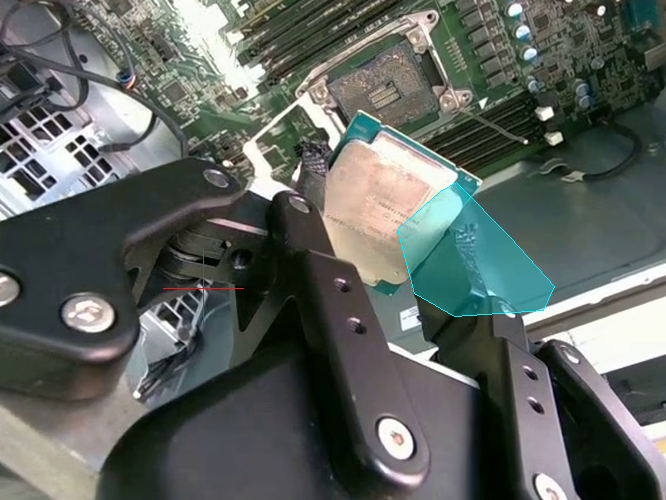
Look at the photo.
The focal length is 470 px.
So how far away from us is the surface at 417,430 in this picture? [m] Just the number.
0.065
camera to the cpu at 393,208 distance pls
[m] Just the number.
0.141
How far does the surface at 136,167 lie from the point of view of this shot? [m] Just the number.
0.366
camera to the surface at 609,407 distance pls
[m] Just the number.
0.098
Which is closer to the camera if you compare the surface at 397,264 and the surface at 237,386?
surface at 237,386
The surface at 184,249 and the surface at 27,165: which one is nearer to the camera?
surface at 184,249
